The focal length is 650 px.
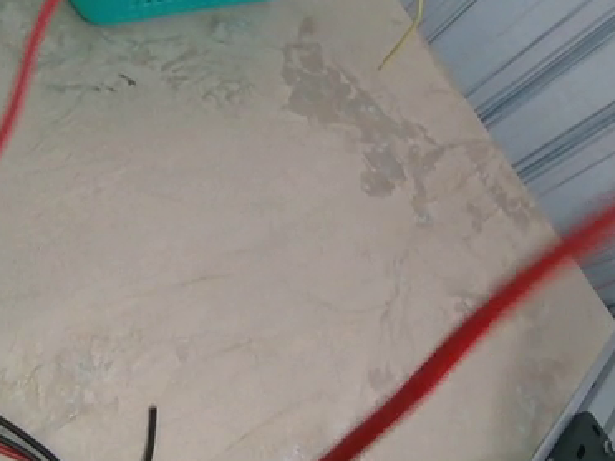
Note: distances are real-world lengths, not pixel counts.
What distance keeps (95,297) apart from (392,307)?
21.9 centimetres

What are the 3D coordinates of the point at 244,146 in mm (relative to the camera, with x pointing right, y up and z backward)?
(-44, 58, -451)

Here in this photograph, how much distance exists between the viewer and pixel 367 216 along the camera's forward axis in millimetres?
496

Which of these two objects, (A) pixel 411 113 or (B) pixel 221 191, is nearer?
(B) pixel 221 191

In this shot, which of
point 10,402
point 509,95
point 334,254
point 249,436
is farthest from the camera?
point 509,95

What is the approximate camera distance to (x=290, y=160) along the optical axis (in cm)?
47.4

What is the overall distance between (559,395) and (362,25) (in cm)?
37.2

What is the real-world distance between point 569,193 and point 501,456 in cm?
34.7

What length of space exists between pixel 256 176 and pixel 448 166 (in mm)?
224

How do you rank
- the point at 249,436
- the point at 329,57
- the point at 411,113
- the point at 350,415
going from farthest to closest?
the point at 411,113, the point at 329,57, the point at 350,415, the point at 249,436

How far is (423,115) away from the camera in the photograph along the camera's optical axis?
610 millimetres

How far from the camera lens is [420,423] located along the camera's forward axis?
0.434 m

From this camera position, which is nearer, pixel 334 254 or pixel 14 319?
pixel 14 319

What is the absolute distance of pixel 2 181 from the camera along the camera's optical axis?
1.089ft

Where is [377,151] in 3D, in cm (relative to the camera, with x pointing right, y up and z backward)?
(5.7, 6.4, -54.2)

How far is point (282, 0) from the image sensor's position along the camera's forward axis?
21.91 inches

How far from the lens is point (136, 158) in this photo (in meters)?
0.392

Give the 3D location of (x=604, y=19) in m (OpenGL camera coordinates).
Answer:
(0.282, 0.200, -0.640)

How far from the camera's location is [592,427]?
53.7 cm

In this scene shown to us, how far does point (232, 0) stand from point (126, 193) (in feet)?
0.657

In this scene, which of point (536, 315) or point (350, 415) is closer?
point (350, 415)

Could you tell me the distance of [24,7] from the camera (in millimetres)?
391

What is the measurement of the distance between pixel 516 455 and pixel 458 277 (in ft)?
0.468
